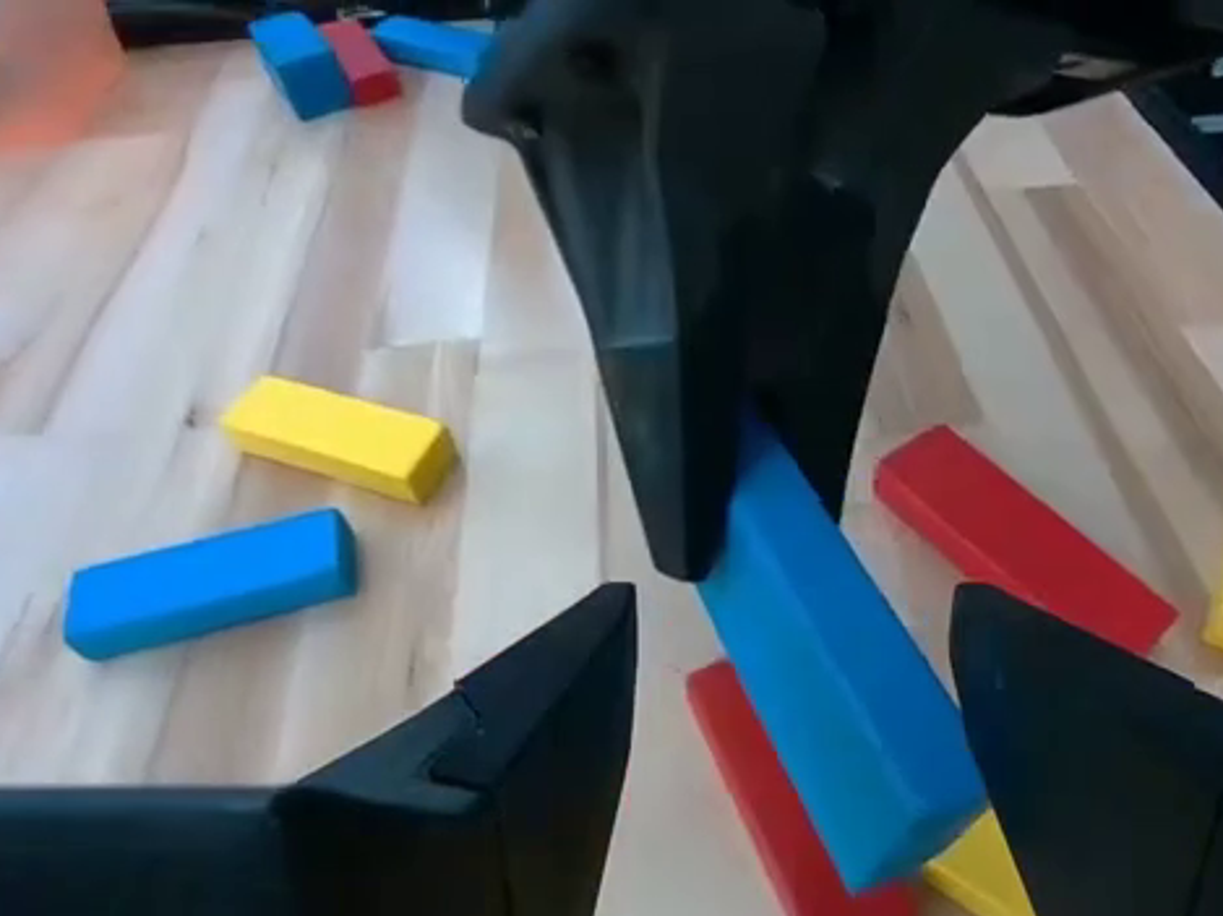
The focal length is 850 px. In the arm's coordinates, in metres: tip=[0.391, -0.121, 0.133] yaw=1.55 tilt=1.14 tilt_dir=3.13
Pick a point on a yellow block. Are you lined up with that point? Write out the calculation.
Yellow block: pixel (382, 447)
Spot straight below the gripper: (799, 626)
Error right in the image ≈ -0.122 m
Error up in the image ≈ 0.136 m
Image right, in the arm's axes = (cos(yaw), sin(yaw)) = (cos(1.55), sin(1.55)) = (0.021, 1.000)
Image up, in the arm's axes = (-sin(yaw), cos(yaw)) = (-1.000, 0.021)
Move = error right × image right + error up × image up = -0.122 × (0.021, 1.000) + 0.136 × (-1.000, 0.021) = (-0.139, -0.119) m
New position = tip + move = (0.391, -0.121) + (-0.139, -0.119) = (0.252, -0.240) m
Distance to move = √((-0.139)² + (-0.119)²) = 0.183 m
Lined up (within 0.02 m)? 0.183 ≥ 0.02, so no
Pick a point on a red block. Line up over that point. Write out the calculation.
Red block: pixel (955, 497)
Spot straight below the gripper: (799, 626)
Error right in the image ≈ 0.057 m
Error up in the image ≈ 0.111 m
Image right, in the arm's axes = (cos(yaw), sin(yaw)) = (cos(1.55), sin(1.55)) = (0.021, 1.000)
Image up, in the arm's axes = (-sin(yaw), cos(yaw)) = (-1.000, 0.021)
Move = error right × image right + error up × image up = 0.057 × (0.021, 1.000) + 0.111 × (-1.000, 0.021) = (-0.110, 0.059) m
New position = tip + move = (0.391, -0.121) + (-0.110, 0.059) = (0.281, -0.062) m
Distance to move = √((-0.110)² + 0.059²) = 0.125 m
Lined up before the move (within 0.02 m)? 0.125 ≥ 0.02, so no
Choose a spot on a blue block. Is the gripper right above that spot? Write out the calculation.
Blue block: pixel (155, 598)
Spot straight below the gripper: (799, 626)
Error right in the image ≈ -0.173 m
Error up in the image ≈ 0.081 m
Image right, in the arm's axes = (cos(yaw), sin(yaw)) = (cos(1.55), sin(1.55)) = (0.021, 1.000)
Image up, in the arm's axes = (-sin(yaw), cos(yaw)) = (-1.000, 0.021)
Move = error right × image right + error up × image up = -0.173 × (0.021, 1.000) + 0.081 × (-1.000, 0.021) = (-0.085, -0.171) m
New position = tip + move = (0.391, -0.121) + (-0.085, -0.171) = (0.306, -0.292) m
Distance to move = √((-0.085)² + (-0.171)²) = 0.191 m
Lined up (within 0.02 m)? 0.191 ≥ 0.02, so no
